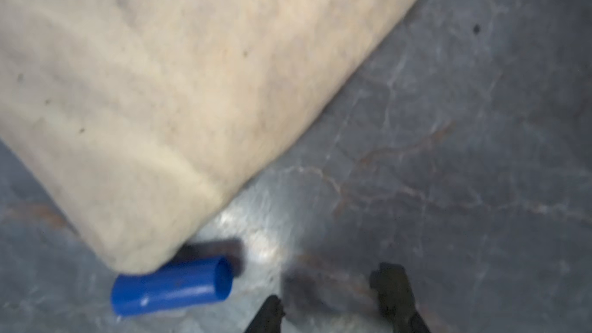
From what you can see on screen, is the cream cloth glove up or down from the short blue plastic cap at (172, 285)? up
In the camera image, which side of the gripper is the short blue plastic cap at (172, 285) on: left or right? left
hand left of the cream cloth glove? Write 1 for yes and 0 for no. 0
